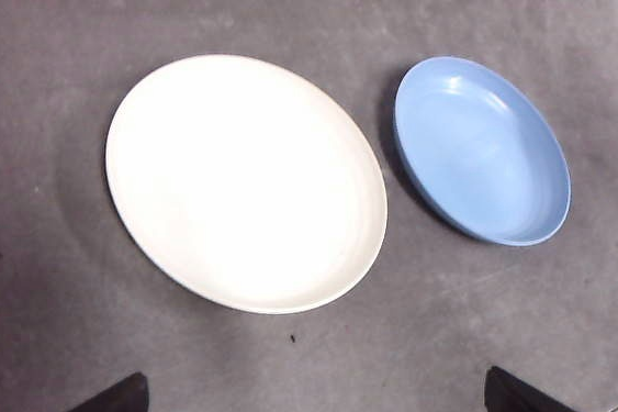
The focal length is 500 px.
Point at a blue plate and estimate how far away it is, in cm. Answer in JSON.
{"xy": [482, 148], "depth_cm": 49.6}
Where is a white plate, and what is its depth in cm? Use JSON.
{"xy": [246, 181], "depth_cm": 37.0}
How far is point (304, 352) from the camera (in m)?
0.342
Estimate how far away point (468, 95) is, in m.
0.513
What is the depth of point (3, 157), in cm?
30.8
